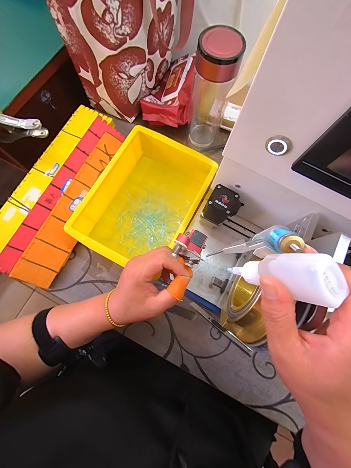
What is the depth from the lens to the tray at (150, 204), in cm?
39.0
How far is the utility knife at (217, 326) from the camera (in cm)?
36.4
